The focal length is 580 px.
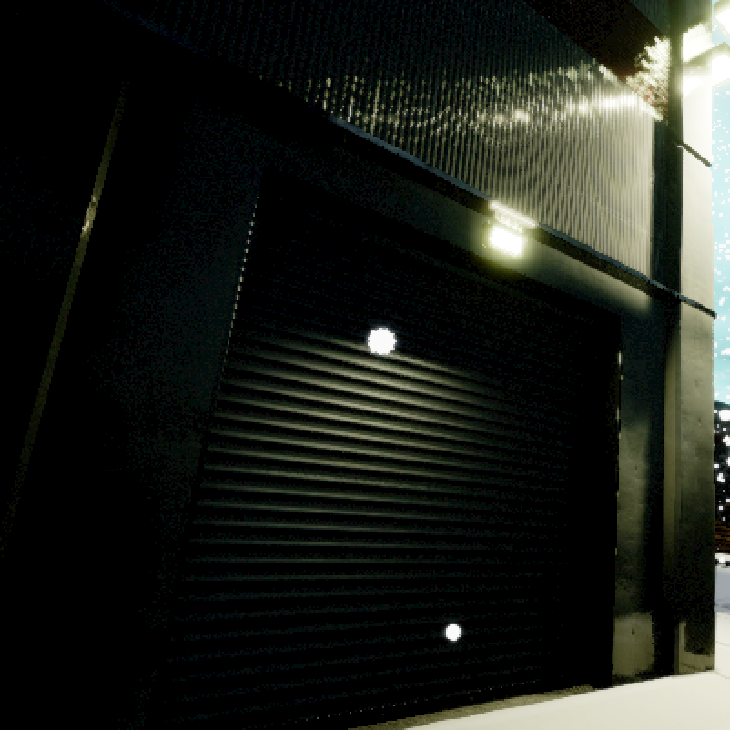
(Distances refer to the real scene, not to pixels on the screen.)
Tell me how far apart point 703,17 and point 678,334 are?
5817mm

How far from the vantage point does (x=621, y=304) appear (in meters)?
7.27

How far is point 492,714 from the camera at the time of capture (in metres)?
5.29

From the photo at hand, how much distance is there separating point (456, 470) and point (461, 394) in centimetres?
80

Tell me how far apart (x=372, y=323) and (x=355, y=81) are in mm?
2281

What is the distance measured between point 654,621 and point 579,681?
49.4 inches

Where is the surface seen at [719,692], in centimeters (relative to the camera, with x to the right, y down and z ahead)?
(408, 374, 628)

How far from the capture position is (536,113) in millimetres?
6745

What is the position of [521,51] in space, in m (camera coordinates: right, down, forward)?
(1.92, -3.82, 6.72)

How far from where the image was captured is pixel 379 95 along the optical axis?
557 cm

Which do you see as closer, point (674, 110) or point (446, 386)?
point (446, 386)

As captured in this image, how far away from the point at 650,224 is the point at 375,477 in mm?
5542

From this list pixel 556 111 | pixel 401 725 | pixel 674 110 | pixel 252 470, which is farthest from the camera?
pixel 674 110

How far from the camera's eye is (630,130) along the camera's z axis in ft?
25.6

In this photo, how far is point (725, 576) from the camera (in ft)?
69.5

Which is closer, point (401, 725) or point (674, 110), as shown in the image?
point (401, 725)

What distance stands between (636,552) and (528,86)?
5894 millimetres

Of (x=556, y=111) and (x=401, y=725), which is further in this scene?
(x=556, y=111)

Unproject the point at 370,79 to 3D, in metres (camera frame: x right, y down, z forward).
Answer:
(0.09, -2.76, 5.53)

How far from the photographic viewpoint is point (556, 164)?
22.5ft

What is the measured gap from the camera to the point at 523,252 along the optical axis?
6395mm

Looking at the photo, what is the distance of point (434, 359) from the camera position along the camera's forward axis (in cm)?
603

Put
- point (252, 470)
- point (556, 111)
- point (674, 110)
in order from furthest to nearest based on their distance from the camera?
point (674, 110)
point (556, 111)
point (252, 470)
